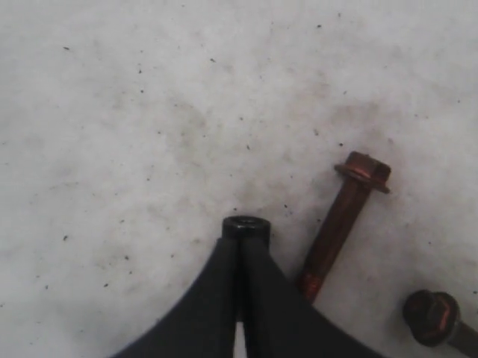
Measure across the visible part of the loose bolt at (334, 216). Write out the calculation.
Real size ≈ 4.9 cm
Edges: (302, 265), (374, 159)
Size in the image = √((374 − 302)² + (265 − 159)²) = 128 px
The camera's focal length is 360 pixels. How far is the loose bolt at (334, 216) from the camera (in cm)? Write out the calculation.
Distance = focal length × real size / size in the image = 360 × 4.9 / 128 = 13.8 cm
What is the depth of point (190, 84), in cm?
14.2
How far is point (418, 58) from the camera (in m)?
0.141
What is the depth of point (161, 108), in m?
0.143
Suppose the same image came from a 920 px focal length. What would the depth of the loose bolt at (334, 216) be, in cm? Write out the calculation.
Distance = focal length × real size / size in the image = 920 × 4.9 / 128 = 35.2 cm
